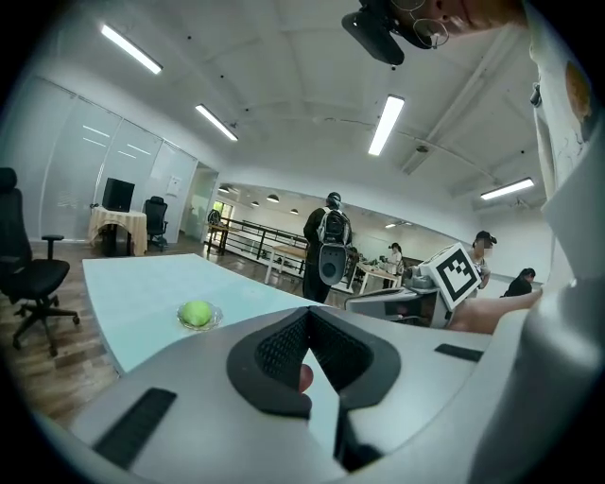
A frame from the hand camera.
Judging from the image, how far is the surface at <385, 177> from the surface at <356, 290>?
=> 3.13 metres
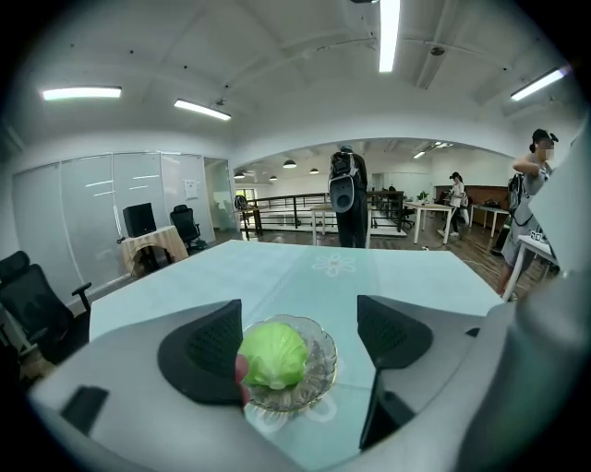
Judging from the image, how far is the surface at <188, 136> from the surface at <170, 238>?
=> 2.67 metres
